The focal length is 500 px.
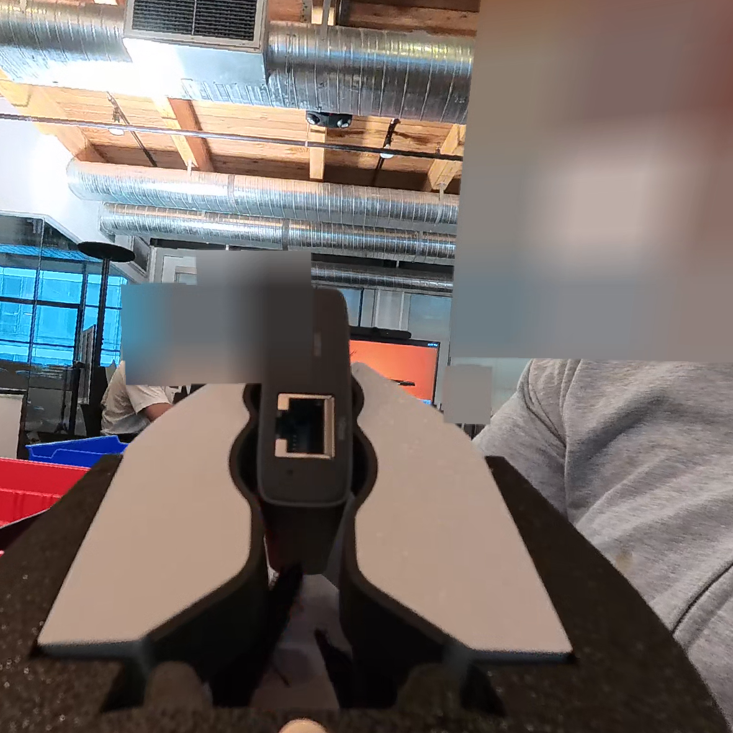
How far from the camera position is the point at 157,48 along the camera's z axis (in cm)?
250.1

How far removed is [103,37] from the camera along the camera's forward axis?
2.555 meters

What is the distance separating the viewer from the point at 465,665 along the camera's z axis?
0.202ft

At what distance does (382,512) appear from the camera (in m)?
0.081

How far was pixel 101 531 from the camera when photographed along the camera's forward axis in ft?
0.233

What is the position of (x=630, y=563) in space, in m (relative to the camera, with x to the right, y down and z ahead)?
(0.135, 0.106, 0.275)

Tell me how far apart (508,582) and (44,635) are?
0.205 feet

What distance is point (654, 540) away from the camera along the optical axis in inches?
10.71

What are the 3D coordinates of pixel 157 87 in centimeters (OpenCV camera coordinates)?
(-120.9, -155.5, 285.0)

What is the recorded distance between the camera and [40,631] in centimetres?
5.6

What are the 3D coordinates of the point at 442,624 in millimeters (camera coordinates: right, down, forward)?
(10, 34, 64)

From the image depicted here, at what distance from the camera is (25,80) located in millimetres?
2787

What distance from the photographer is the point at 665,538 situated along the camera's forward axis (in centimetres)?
26.9

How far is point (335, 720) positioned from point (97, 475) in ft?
0.188
